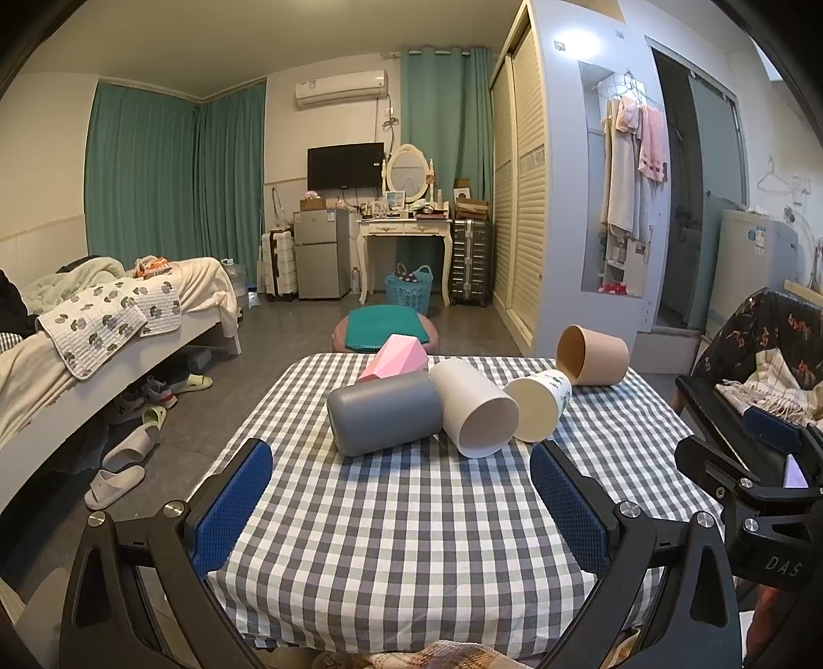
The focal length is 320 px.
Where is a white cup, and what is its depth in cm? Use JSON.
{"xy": [476, 415], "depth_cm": 27.5}
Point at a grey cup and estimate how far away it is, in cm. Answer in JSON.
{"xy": [383, 420], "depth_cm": 28.7}
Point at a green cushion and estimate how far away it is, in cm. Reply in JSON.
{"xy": [389, 324], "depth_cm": 78.1}
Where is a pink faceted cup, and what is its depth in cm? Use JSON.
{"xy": [394, 358], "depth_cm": 39.0}
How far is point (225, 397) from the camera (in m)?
1.313
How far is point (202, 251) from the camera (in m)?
3.067
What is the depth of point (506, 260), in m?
2.167
